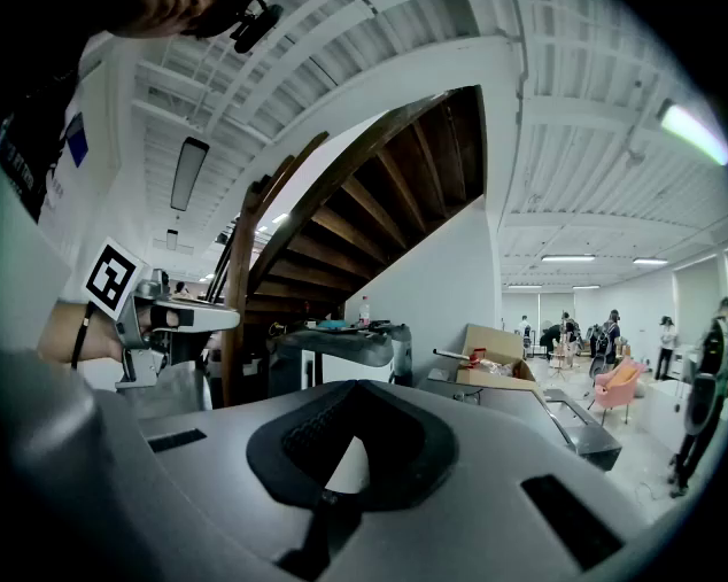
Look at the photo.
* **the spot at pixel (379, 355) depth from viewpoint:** 0.77 m.
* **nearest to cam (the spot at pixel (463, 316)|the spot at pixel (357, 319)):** The spot at pixel (463, 316).
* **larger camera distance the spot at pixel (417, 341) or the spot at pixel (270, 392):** The spot at pixel (417, 341).
